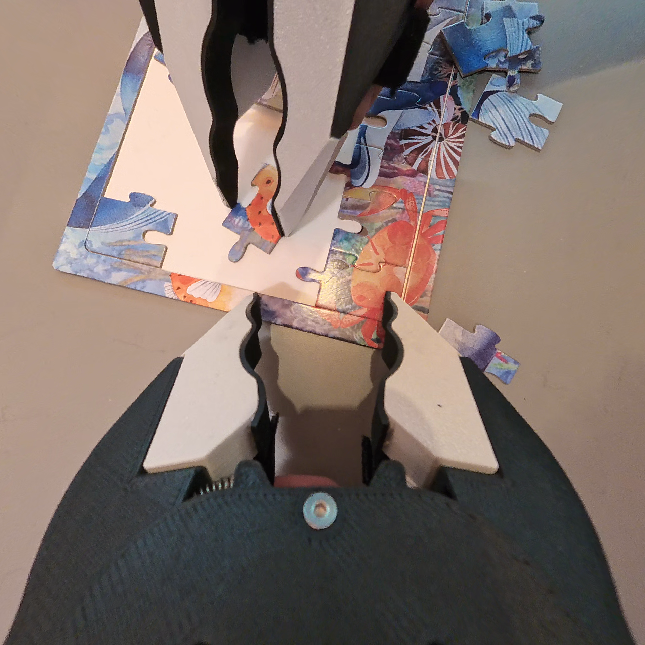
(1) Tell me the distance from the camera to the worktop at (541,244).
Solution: roughly 15.7cm
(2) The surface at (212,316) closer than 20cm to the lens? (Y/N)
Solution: Y
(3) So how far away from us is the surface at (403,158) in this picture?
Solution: roughly 16.3cm
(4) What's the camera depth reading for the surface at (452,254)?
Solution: roughly 15.7cm
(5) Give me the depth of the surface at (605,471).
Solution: roughly 14.3cm
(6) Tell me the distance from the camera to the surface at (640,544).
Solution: roughly 13.9cm
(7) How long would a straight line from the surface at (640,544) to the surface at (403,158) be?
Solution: roughly 24.3cm
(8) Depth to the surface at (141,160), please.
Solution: roughly 16.5cm
